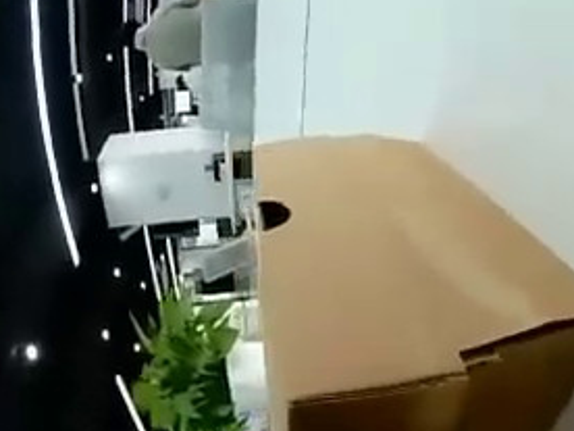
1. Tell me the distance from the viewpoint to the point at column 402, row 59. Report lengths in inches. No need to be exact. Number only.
11
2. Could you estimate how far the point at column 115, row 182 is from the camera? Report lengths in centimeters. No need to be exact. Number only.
550
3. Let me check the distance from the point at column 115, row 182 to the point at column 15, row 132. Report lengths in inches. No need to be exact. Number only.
83
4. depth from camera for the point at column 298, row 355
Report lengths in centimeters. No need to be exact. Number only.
10
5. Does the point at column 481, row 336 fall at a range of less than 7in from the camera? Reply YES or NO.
YES
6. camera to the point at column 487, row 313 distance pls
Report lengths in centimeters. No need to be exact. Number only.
11
